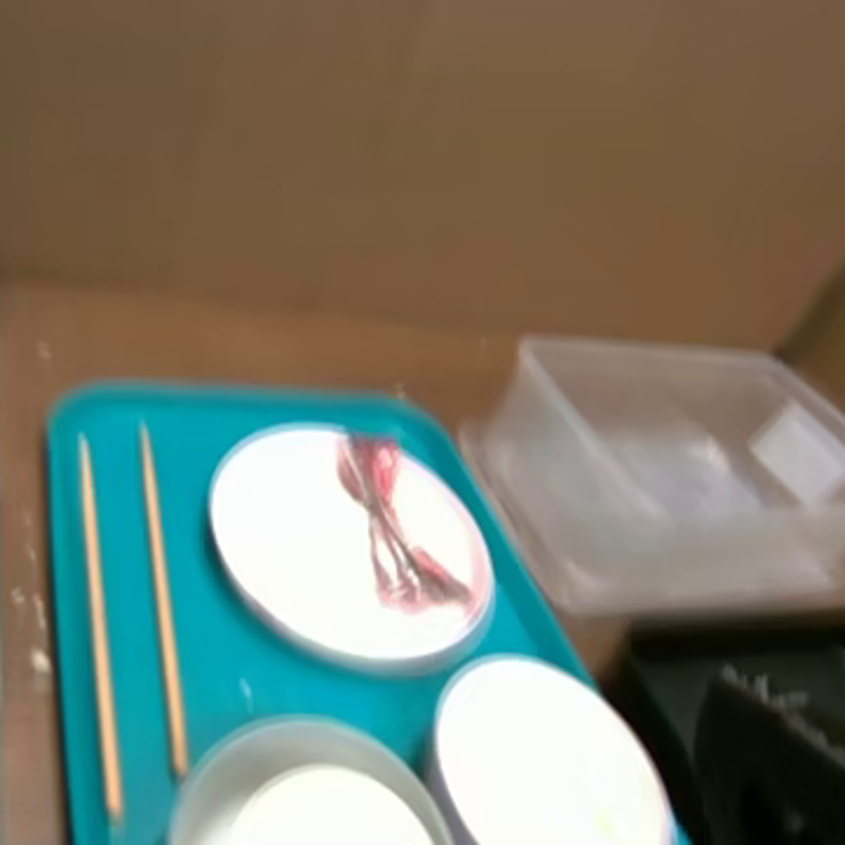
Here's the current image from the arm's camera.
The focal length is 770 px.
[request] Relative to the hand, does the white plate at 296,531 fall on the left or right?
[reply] left
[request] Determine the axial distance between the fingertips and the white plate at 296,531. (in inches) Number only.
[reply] 13.3
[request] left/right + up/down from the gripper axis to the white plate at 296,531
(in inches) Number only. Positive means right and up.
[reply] [-0.9, -8.0]
